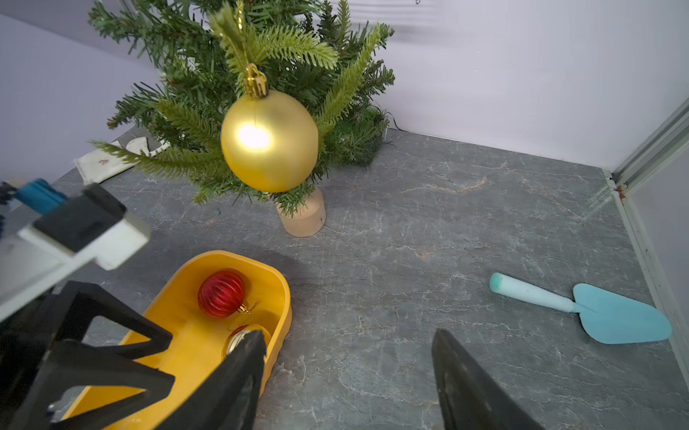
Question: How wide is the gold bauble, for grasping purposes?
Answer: ~56 millimetres

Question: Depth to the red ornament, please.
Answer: ~310 millimetres

